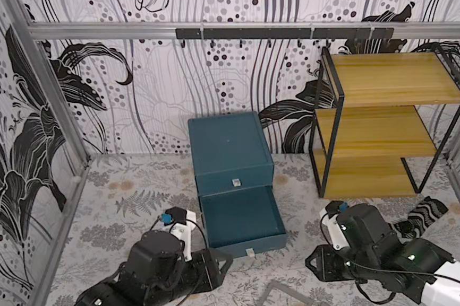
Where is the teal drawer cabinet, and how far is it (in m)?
(218, 142), 0.966 m
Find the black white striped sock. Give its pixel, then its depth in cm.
(427, 209), 107.1 cm
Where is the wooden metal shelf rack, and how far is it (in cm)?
(367, 119), 107.5 cm
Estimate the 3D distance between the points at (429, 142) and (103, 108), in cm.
91.3
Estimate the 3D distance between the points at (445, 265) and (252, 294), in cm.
50.6
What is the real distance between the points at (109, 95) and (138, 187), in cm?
27.5
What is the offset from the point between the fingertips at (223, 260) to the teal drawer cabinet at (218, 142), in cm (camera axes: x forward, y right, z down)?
24.1, -2.8, -24.9
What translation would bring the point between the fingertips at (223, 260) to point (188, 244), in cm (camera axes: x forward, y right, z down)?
-8.4, -5.3, -4.1
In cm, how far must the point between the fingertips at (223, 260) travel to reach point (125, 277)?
22.6
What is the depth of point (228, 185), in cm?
91.6
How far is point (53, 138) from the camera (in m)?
1.11
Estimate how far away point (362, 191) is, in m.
1.15
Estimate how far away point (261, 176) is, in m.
0.94
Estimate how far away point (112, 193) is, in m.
1.15
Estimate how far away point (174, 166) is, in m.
1.21
